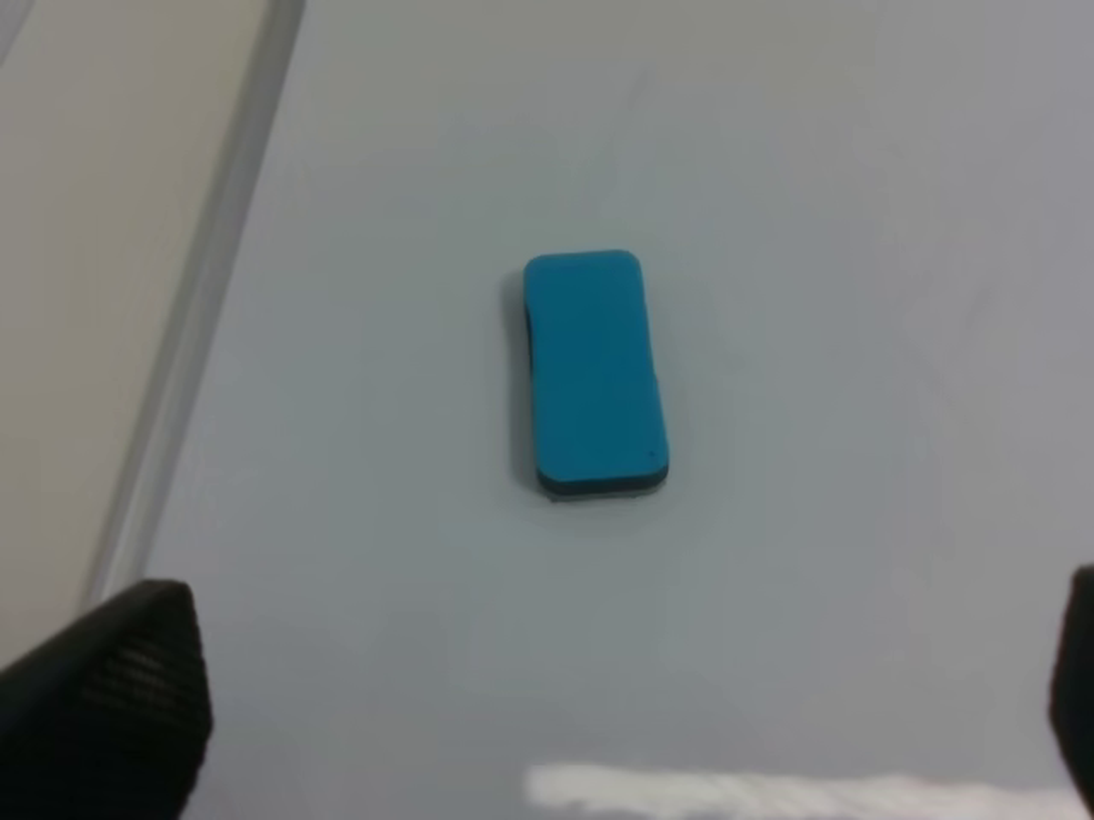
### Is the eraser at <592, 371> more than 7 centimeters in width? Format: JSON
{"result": false}

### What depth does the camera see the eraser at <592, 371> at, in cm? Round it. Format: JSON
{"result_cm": 36}

